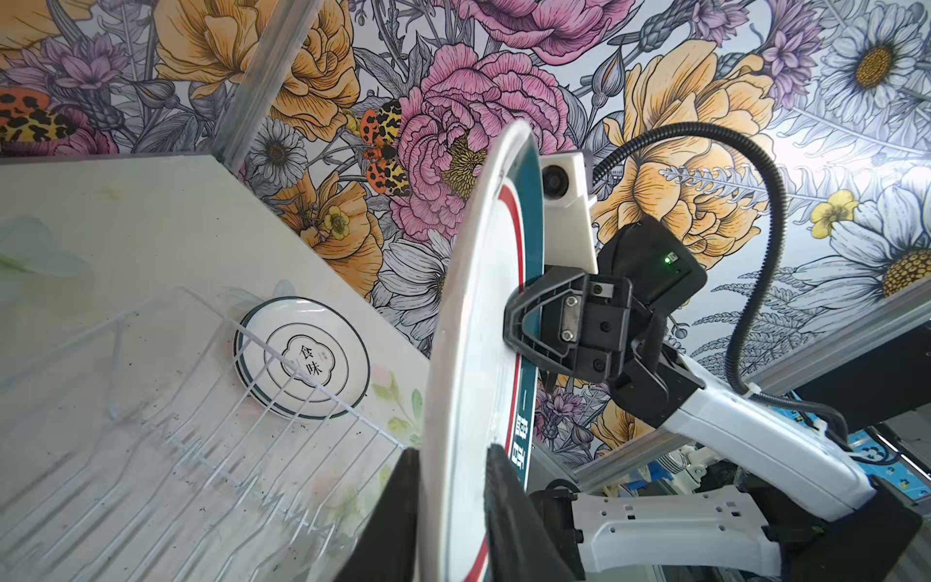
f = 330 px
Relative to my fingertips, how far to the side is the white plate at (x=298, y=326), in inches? left: 9
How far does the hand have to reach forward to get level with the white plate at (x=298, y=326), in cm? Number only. 33
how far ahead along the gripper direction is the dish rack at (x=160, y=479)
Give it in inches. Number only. 5
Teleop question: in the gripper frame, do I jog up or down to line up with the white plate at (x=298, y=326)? down
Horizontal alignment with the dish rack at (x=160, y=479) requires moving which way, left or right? left
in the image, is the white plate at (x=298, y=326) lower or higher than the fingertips higher
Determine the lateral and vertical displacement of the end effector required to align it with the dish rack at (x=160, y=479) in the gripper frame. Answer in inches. left: 10, down: 7
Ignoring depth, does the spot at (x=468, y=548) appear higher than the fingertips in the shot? no
